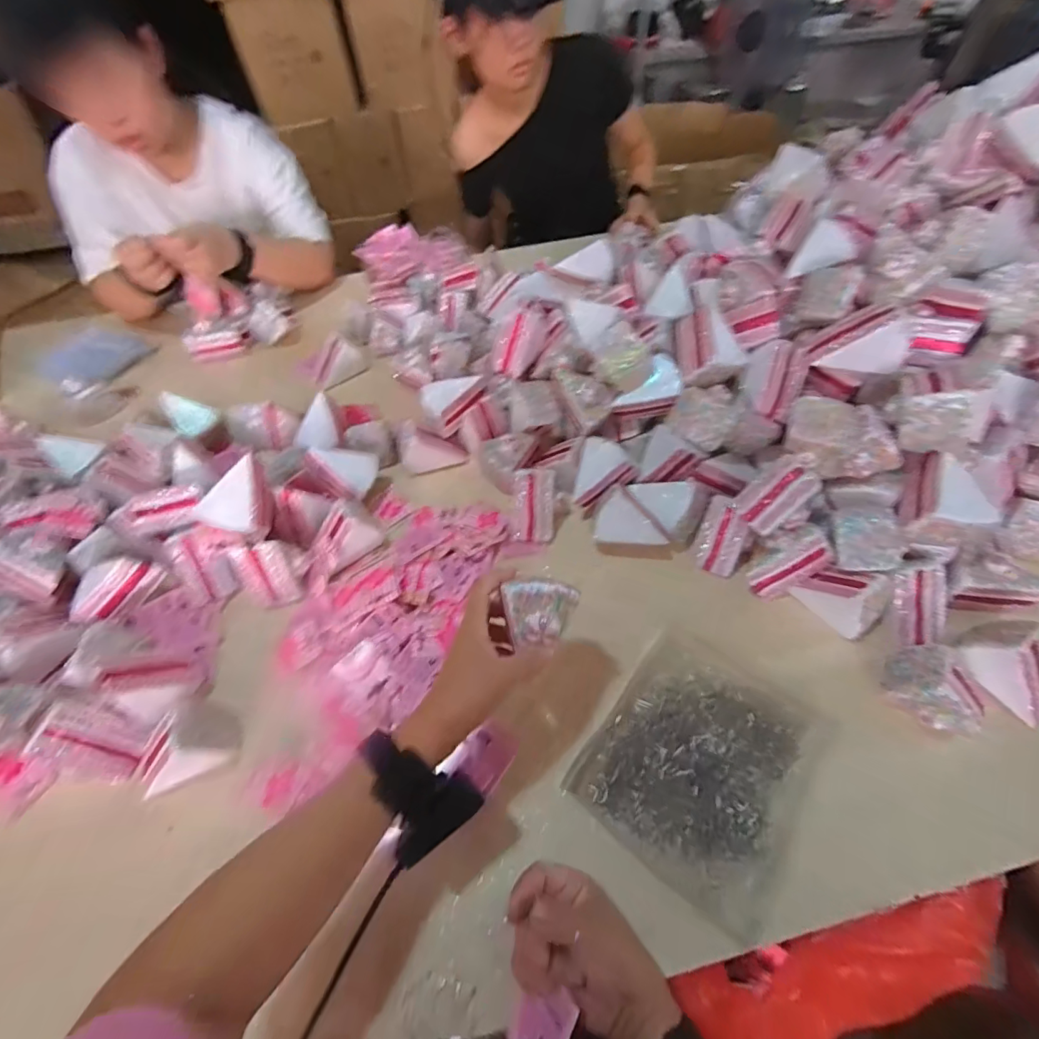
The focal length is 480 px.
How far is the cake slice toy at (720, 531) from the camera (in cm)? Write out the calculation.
Edges: (734, 502), (707, 572)
Physical size ≈ 8.9 cm
Size in the image = √((734 - 707)² + (572 - 502)²) = 75 px
Distance = focal length · physical size / size in the image = 480 · 8.9 / 75 = 57.0 cm
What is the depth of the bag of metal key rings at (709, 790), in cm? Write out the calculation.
Edges: (588, 738), (782, 871)
Physical size ≈ 22.8 cm
Size in the image = √((782 - 588)² + (871 - 738)²) = 235 px
Distance = focal length · physical size / size in the image = 480 · 22.8 / 235 = 46.6 cm
